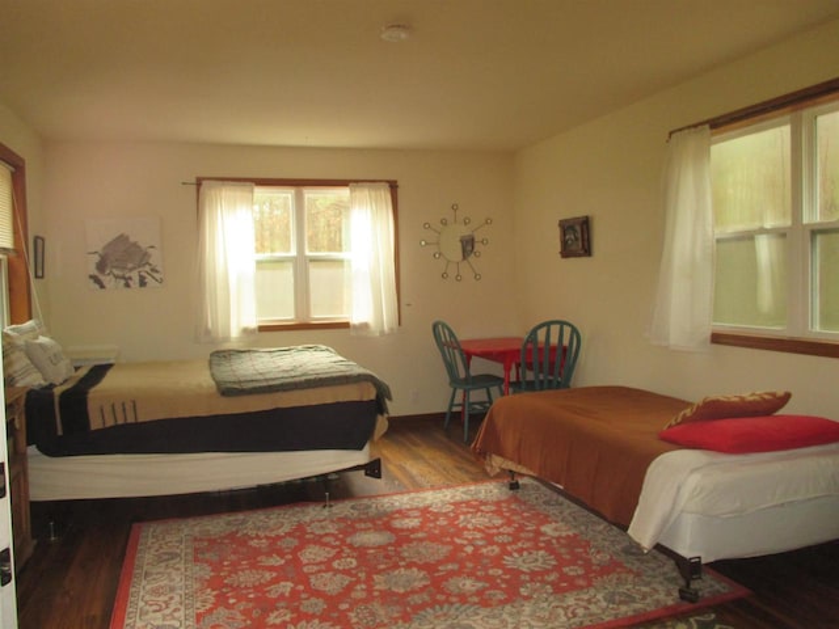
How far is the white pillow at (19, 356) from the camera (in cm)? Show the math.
Endpoints: (19, 324), (27, 388)
Physical size ≈ 33.0 cm
Apparent size = sqrt((27 - 19)^2 + (388 - 324)^2) = 64 px
Focal length ≈ 660 px
Distance from the camera = focal length * physical size / apparent size = 660 * 33.0 / 64 = 340.3 cm
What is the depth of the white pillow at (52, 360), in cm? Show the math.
Endpoints: (28, 339), (60, 383)
Physical size ≈ 29.8 cm
Apparent size = sqrt((60 - 28)^2 + (383 - 339)^2) = 54 px
Distance from the camera = focal length * physical size / apparent size = 660 * 29.8 / 54 = 364.2 cm
